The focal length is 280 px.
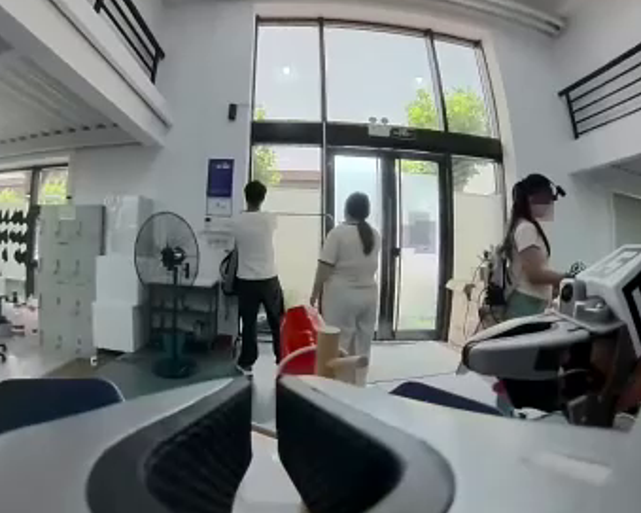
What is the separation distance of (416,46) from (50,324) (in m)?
6.253

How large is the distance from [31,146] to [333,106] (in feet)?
14.059

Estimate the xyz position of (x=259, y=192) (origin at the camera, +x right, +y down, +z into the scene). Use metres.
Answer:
(-0.543, -0.589, 2.511)

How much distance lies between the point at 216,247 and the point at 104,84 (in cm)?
196.8

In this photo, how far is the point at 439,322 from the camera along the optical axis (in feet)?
12.329

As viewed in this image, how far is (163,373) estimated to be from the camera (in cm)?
212.4

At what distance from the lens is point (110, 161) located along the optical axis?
2.813m

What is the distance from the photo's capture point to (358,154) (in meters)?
3.572

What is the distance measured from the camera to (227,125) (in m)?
3.040

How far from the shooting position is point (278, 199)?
11.114ft

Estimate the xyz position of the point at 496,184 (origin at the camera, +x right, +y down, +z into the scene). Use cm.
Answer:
(257.4, -99.2, 388.3)

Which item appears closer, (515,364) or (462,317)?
(515,364)

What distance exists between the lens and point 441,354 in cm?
323.4

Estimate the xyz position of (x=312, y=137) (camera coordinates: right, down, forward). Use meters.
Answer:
(-0.063, -1.494, 3.420)

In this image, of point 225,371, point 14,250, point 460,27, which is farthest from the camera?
point 460,27

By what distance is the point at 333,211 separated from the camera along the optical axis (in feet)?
11.541

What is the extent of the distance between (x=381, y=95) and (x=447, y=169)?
52.49 inches

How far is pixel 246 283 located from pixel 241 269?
5.21 inches

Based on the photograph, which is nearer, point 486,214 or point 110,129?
point 110,129

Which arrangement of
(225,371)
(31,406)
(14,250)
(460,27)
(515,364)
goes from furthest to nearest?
(460,27)
(14,250)
(225,371)
(31,406)
(515,364)

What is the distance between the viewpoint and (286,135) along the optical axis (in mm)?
3362

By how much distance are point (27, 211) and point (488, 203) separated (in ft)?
22.053

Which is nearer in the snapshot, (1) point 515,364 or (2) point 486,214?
(1) point 515,364
